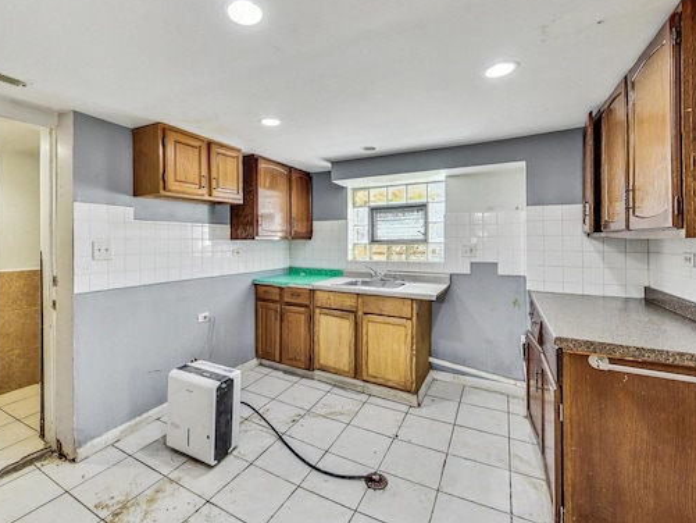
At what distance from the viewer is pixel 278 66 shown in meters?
1.52

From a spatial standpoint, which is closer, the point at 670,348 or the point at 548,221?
the point at 670,348

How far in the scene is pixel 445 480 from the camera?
1.95 meters

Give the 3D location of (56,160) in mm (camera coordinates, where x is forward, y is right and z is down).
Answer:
(1945, -1828, -630)

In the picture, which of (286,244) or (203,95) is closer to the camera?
(203,95)

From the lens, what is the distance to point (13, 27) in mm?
1118

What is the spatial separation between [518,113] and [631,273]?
1321 mm

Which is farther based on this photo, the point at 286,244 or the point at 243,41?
the point at 286,244

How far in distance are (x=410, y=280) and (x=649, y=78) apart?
2167 millimetres

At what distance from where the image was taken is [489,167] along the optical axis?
2.90 meters

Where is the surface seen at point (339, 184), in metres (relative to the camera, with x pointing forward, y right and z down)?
(3.61, -0.11, -0.82)

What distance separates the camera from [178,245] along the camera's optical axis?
2.63 meters

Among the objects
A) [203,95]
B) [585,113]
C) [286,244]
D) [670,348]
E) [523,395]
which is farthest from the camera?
[286,244]

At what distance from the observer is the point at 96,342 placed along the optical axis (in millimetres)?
2036

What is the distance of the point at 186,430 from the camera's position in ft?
6.57

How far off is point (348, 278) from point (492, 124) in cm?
190

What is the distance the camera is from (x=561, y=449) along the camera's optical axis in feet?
5.00

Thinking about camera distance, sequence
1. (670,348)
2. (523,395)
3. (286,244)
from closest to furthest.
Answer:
(670,348) < (523,395) < (286,244)

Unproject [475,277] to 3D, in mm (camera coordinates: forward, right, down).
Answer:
(3140, 1101, 135)

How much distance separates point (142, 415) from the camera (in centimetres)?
233

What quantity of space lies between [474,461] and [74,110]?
318cm

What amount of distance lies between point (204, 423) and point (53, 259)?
1.40 m

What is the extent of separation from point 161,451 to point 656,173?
289cm
